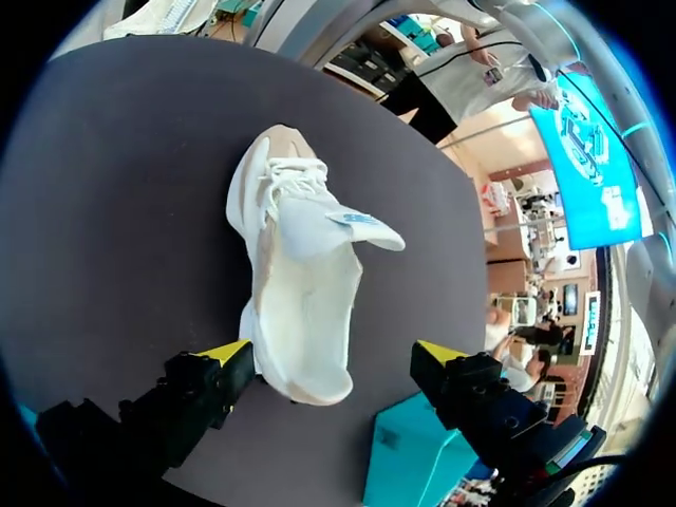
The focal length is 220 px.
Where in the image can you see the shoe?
(301, 279)

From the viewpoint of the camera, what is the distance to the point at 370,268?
33.9 cm

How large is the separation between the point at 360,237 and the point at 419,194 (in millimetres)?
409

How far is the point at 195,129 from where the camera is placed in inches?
7.95

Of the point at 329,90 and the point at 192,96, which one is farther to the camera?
the point at 329,90

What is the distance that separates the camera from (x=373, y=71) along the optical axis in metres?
1.364

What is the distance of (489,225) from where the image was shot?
1.759 meters

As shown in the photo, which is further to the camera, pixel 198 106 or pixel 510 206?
pixel 510 206

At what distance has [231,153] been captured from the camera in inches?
9.07

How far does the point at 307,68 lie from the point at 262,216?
37.6cm

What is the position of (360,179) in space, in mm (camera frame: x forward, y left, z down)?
(350, -41, -132)

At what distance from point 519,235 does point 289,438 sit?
260.5 centimetres

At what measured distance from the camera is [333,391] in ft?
0.479

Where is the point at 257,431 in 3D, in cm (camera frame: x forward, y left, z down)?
(20.6, 9.8, 21.7)

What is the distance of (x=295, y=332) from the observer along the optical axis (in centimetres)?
16.8

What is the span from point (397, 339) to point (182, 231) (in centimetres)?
35.9

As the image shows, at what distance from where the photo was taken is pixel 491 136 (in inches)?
103.54

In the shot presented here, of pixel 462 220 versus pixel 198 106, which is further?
pixel 462 220
